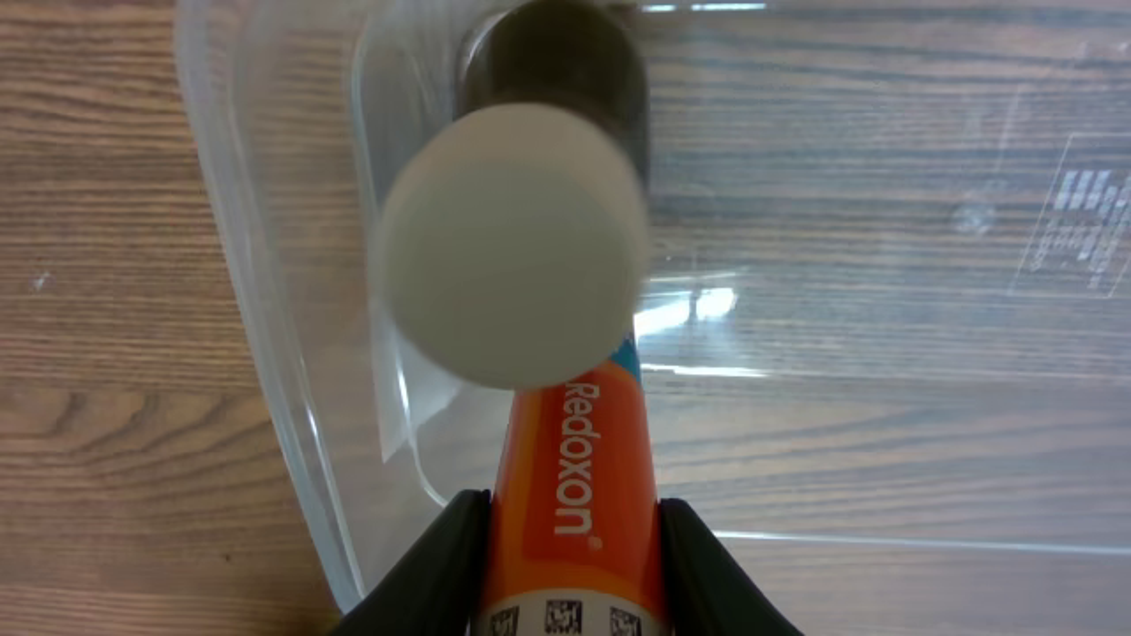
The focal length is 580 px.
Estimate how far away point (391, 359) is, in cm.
20.4
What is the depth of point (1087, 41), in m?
0.143
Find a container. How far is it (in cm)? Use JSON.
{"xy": [886, 341], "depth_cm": 18.8}
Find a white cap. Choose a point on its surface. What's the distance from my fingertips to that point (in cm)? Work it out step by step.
Where the fingertips would meet: at (563, 523), depth ≈ 9.5 cm
White cap: at (513, 249), depth ≈ 5.5 cm
Ahead = object depth - fingertip depth = 5.5 - 9.5 = -4.0 cm
Right of the fingertips ≈ -0.4 cm
Down from the fingertips ≈ -4.0 cm
Distance = √(ahead² + right² + down²) = √((-4.0)² + (-0.4)² + (-4.0)²) = 5.7 cm
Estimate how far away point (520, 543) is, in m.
0.079
